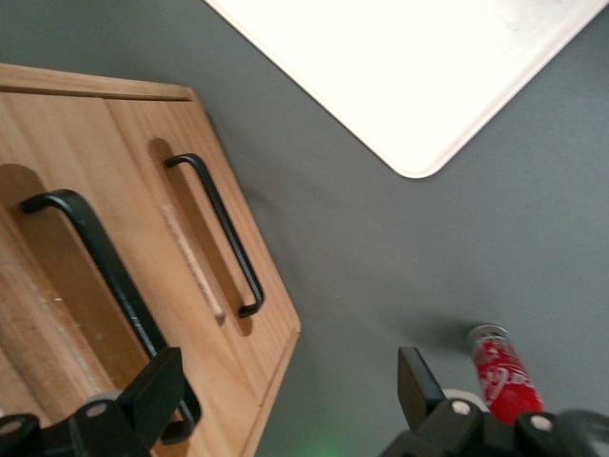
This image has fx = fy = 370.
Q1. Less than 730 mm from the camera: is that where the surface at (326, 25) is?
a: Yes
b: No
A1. a: Yes

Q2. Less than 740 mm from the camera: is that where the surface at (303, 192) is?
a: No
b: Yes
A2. b: Yes

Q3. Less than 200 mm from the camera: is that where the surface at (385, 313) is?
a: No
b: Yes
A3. a: No

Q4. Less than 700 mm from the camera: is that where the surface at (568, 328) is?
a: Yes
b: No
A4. a: Yes

